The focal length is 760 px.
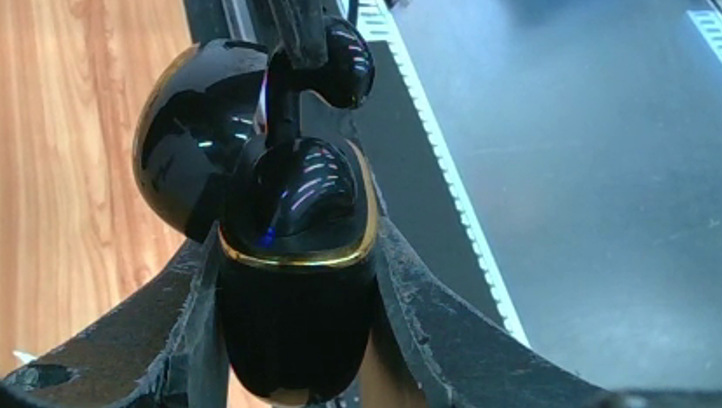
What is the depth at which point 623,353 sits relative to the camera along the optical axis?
0.50m

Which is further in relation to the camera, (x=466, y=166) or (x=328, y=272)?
(x=466, y=166)

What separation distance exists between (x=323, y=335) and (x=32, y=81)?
1.367ft

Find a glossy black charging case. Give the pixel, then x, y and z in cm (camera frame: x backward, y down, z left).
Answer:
[295,302], at (-9.8, 1.2, 0.9)

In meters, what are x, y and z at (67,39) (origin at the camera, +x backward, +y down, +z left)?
(-0.481, -0.109, 0.195)

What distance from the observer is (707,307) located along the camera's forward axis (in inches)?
21.42

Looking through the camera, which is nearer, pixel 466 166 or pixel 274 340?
pixel 274 340

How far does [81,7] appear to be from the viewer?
49.9cm

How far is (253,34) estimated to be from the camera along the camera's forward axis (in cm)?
54.2

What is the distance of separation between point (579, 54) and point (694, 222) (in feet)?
0.56

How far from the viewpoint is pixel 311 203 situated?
0.10 metres

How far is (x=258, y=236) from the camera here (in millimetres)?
98

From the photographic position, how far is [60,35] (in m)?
0.48

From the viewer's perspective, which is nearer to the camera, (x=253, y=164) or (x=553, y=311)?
(x=253, y=164)

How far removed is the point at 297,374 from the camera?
0.10m

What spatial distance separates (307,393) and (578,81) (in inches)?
22.55

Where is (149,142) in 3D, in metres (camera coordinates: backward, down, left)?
(-0.114, -0.010, 0.033)

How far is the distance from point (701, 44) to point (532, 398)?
74.5 cm
